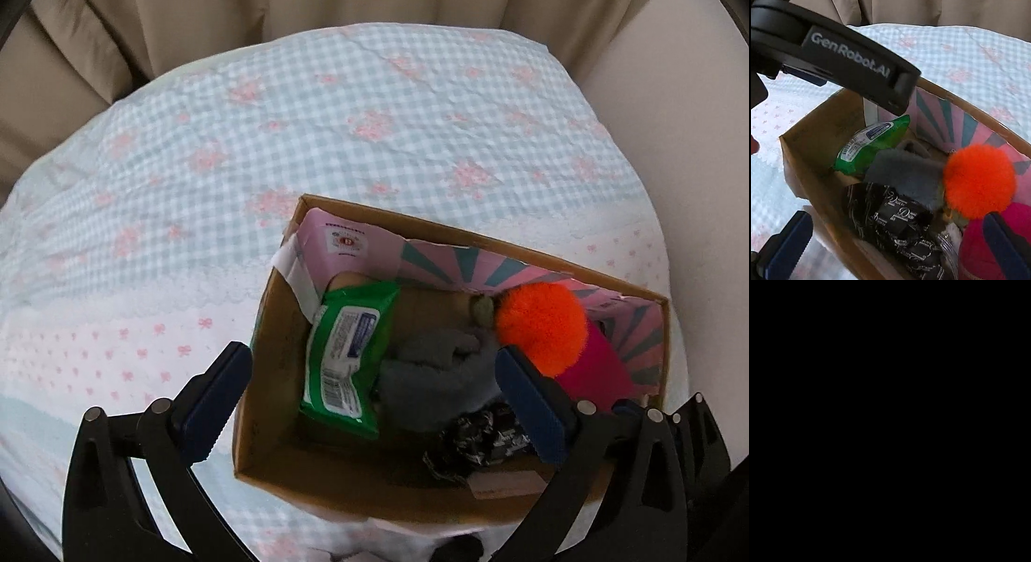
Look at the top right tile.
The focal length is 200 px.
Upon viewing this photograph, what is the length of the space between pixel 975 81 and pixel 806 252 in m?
0.400

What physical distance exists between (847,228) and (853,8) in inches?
30.44

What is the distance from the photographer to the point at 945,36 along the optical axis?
16.40 inches

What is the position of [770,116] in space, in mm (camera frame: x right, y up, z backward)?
(-286, 61, -415)

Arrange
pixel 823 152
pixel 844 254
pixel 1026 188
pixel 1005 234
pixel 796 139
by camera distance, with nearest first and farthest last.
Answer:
1. pixel 1005 234
2. pixel 844 254
3. pixel 1026 188
4. pixel 796 139
5. pixel 823 152

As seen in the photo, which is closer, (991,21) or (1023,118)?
(1023,118)

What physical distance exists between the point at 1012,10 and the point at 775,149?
70.2cm

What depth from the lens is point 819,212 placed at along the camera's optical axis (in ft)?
0.468

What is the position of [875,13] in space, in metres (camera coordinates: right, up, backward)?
(-0.055, 0.454, -0.613)

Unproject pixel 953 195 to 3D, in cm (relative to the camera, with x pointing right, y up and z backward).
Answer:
(5.7, -5.0, -16.9)

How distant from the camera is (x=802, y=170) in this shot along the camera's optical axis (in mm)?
187

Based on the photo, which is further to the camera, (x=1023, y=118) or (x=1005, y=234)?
(x=1023, y=118)

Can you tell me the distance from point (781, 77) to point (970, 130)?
0.575 meters

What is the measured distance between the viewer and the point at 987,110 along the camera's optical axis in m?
0.309

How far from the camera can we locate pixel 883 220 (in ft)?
0.482

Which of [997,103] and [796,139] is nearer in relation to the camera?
[796,139]

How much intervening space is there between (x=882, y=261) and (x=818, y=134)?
16.6cm

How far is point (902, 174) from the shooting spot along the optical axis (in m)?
0.184

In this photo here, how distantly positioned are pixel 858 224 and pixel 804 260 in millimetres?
124

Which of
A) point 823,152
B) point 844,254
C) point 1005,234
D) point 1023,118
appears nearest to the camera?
point 1005,234

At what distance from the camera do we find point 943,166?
0.189 metres

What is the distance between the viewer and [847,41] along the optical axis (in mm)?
69

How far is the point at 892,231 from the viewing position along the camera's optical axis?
0.141m
